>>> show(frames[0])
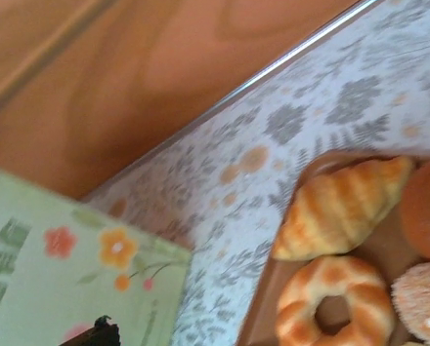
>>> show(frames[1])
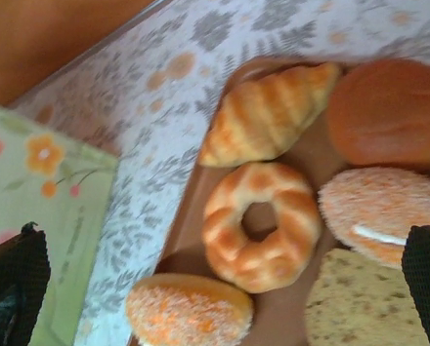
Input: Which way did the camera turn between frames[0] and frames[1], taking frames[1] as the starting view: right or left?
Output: left
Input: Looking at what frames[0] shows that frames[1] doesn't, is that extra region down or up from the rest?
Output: up
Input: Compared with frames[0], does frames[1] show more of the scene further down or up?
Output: down
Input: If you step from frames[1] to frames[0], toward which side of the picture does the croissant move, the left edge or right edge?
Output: right edge
